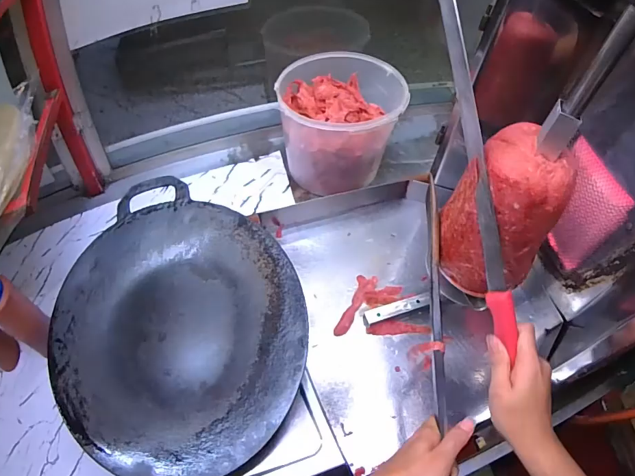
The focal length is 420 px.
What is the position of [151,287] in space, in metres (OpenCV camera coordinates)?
(-0.210, 0.054, 0.492)

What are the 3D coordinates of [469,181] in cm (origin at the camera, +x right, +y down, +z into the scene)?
(14.5, -5.7, 38.8)

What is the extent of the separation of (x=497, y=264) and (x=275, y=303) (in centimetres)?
24.6

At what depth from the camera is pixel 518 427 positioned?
13.77 inches

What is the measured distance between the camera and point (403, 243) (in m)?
0.667

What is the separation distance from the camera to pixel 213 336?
0.461 metres

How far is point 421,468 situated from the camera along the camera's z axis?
1.087 ft

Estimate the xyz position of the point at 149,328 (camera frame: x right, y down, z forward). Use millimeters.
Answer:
(-205, 97, 463)

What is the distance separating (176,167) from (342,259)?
0.390m

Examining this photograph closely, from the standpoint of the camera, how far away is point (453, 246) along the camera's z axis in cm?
44.2

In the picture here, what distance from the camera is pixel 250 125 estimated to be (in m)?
0.844

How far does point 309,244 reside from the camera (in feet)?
2.166

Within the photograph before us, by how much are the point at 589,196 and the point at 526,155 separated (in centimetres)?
15.9

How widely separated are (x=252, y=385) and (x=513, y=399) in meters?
0.273

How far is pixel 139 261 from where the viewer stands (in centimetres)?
50.5

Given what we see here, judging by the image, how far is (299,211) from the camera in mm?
693

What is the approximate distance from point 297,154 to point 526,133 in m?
0.426

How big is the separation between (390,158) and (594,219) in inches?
18.40
